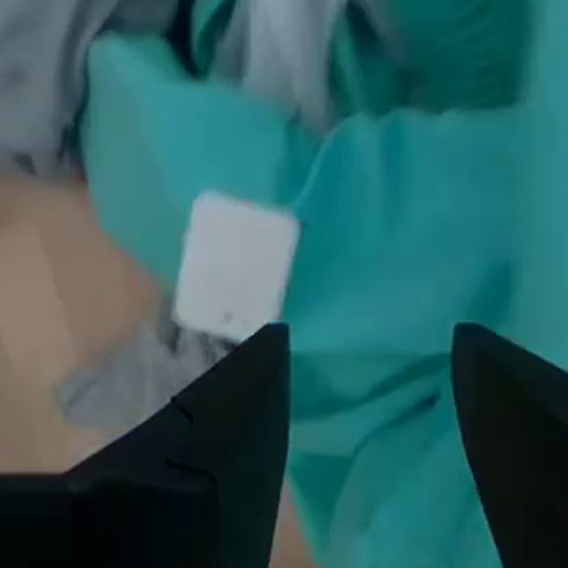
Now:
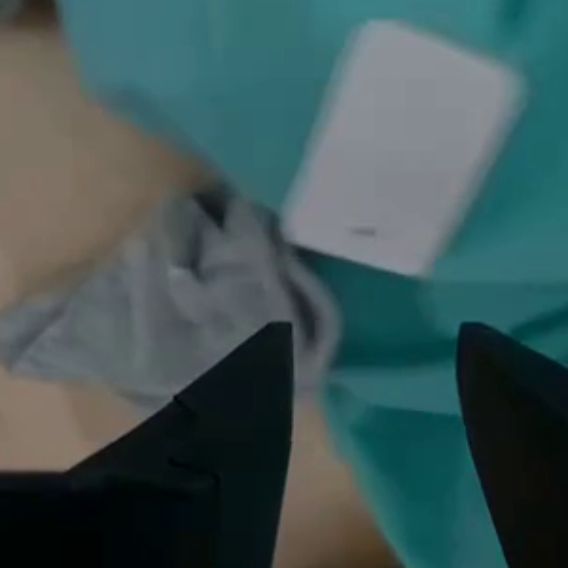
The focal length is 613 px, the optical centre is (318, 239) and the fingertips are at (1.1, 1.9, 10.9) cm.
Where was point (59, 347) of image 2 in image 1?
[96, 403]
